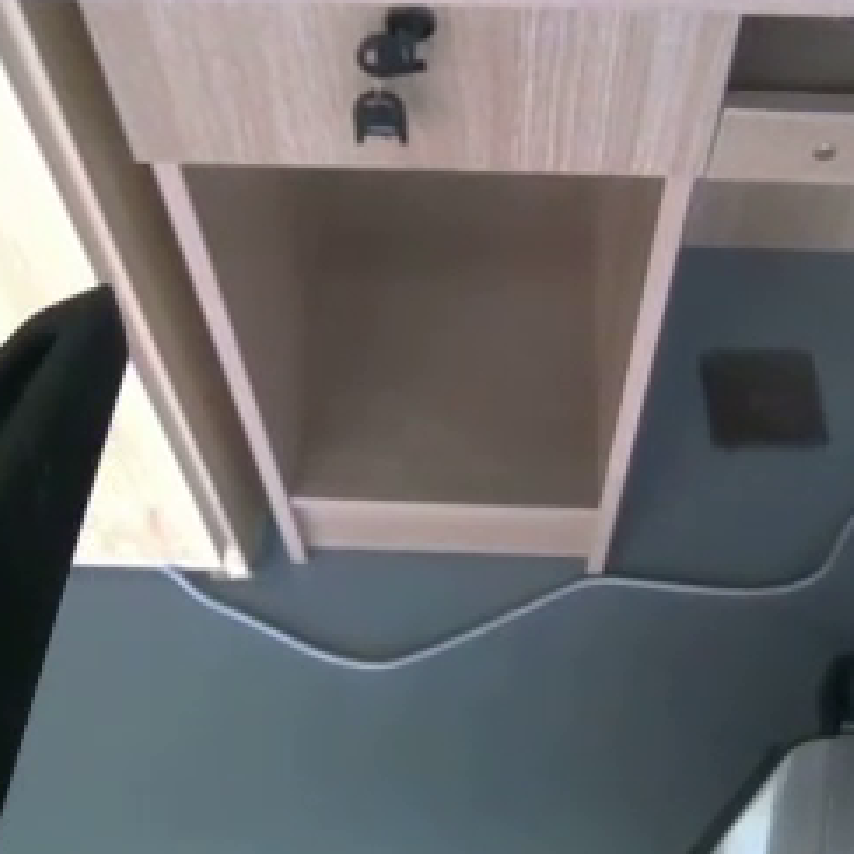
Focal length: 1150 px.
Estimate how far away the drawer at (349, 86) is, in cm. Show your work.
Actual size ≈ 29.1 cm
Edges: (108, 81), (720, 95)
Apparent size = √((720 − 108)² + (95 − 81)²) = 612 px
Depth = focal length × actual size ÷ apparent size = 1150 × 29.1 ÷ 612 = 54.7 cm
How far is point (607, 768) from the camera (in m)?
0.992
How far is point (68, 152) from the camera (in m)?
0.579
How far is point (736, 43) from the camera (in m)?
0.525
